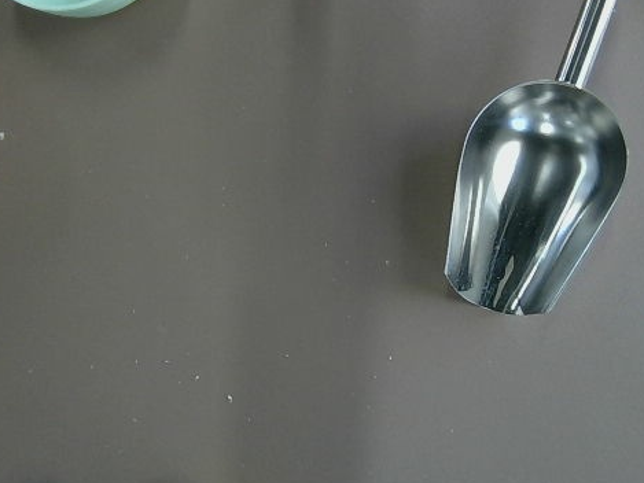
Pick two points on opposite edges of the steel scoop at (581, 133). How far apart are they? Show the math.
Actual span ~ 8.2 cm
Opposite edges: (505, 92), (626, 157)
Span in pixels = sqrt((626 - 505)**2 + (157 - 92)**2) = 137 px
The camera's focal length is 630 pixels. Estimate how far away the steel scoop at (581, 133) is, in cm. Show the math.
Distance from the camera = focal length * actual span / span in pixels = 630 * 8.2 / 137 = 37.7 cm
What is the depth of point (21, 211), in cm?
46.1
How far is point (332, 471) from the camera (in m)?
0.43
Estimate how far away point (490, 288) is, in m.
0.41
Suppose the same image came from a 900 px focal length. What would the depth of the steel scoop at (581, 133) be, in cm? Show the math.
Distance from the camera = focal length * actual span / span in pixels = 900 * 8.2 / 137 = 53.9 cm
